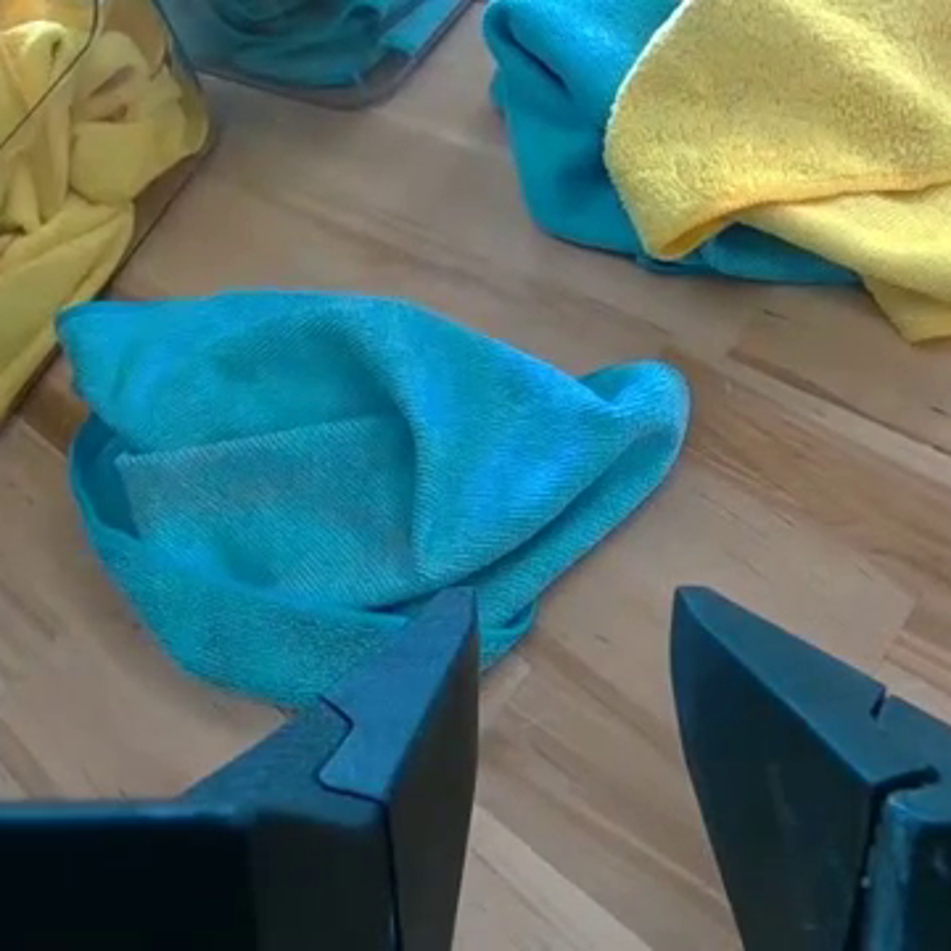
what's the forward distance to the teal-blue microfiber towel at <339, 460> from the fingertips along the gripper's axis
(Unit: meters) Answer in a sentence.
For the fingertips to be even with the teal-blue microfiber towel at <339, 460>, the arm must advance 0.197 m.
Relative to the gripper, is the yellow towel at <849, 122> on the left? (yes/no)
No.
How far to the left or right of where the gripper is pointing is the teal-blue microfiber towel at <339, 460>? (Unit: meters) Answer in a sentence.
Lining my fingers up with the teal-blue microfiber towel at <339, 460> takes a sideways move of 0.071 m left.
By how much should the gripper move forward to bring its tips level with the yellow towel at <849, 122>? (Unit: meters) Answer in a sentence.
Looking down the gripper's axis, the fingertips are behind the yellow towel at <849, 122> by 0.221 m.
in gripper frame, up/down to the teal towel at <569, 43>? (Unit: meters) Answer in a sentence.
According to the wrist camera, the teal towel at <569, 43> sits relative to the claw's center line at 0.096 m up.
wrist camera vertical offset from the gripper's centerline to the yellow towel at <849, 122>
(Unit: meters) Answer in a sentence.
The up/down move of the end effector in its own frame that lines it up with the yellow towel at <849, 122> is 0.066 m up.
